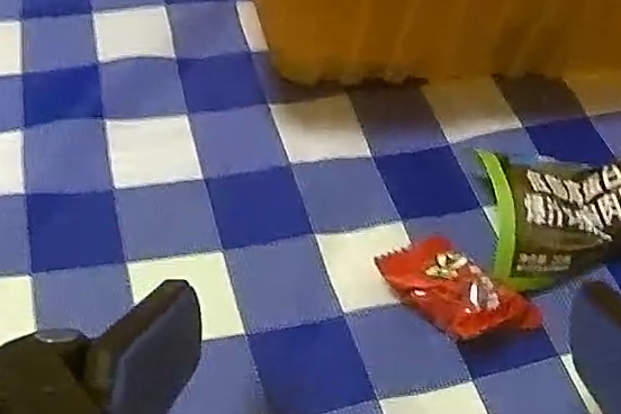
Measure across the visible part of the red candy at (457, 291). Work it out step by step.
True size ≈ 2.0 cm
Endpoints: (433, 324), (477, 266)
Size in pixels = √((477 - 433)² + (324 - 266)²) = 73 px
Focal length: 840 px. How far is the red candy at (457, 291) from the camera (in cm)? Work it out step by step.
Distance = focal length · true size / size in pixels = 840 · 2.0 / 73 = 23.0 cm
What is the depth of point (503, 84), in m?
0.304
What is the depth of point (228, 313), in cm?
21.8
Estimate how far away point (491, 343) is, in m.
0.224
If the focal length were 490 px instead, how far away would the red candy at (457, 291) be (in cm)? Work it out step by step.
Distance = focal length · true size / size in pixels = 490 · 2.0 / 73 = 13.4 cm
